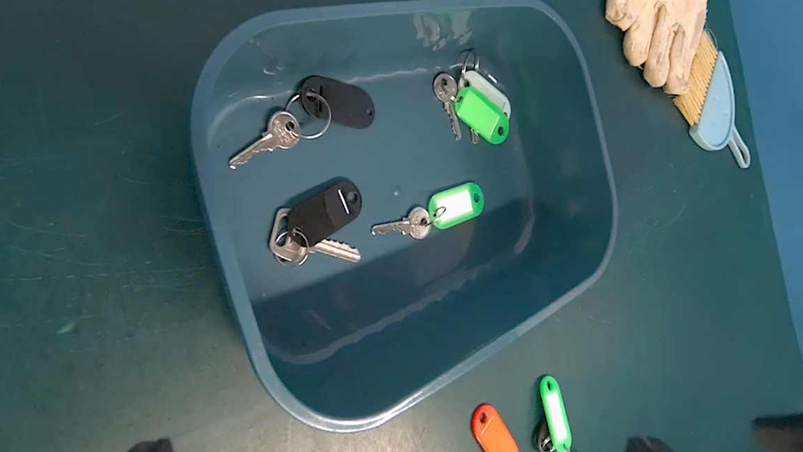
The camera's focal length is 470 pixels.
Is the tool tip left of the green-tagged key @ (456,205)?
Yes
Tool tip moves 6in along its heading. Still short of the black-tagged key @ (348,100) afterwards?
Yes
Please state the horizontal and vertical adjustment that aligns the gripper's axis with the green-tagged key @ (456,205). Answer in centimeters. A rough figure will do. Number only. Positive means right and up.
(4, -7)
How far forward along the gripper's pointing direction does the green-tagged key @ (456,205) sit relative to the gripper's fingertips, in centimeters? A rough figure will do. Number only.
20
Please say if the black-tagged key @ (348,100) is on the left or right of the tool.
left
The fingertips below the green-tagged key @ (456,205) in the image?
Yes
